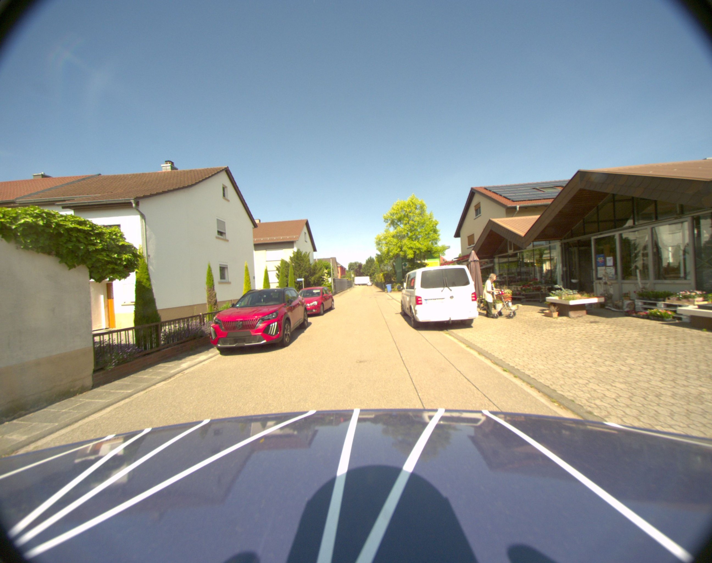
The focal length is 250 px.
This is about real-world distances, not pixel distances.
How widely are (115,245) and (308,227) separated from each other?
33.8 meters

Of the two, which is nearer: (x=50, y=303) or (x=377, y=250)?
(x=50, y=303)

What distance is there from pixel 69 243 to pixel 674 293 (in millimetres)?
13398

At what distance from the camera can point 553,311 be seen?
8.44m

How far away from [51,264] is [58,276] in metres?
0.24

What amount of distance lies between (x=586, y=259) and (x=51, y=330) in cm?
1647

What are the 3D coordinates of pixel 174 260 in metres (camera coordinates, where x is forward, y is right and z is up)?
(11.44, -8.37, 1.10)

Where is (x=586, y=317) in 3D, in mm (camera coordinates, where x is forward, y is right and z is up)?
(7612, 6960, -996)

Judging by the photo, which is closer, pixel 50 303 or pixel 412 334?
pixel 50 303

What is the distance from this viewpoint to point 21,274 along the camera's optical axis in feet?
11.2

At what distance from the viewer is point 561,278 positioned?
1118 cm

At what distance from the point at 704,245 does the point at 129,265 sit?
43.3ft

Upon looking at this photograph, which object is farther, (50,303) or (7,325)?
(50,303)

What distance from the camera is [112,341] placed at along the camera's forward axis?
4.56 metres

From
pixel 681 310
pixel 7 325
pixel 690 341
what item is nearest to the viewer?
pixel 7 325

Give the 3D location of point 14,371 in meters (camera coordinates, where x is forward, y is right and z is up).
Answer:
(3.30, -4.52, -1.15)

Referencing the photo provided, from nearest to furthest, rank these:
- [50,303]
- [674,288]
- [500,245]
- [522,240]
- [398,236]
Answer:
[50,303] < [674,288] < [522,240] < [500,245] < [398,236]

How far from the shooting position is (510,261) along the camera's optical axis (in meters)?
17.1

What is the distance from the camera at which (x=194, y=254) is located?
12749 millimetres

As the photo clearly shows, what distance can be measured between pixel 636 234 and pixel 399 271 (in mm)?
35659

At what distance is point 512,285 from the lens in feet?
47.4

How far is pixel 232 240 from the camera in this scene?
53.8ft

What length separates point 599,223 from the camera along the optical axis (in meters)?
9.80
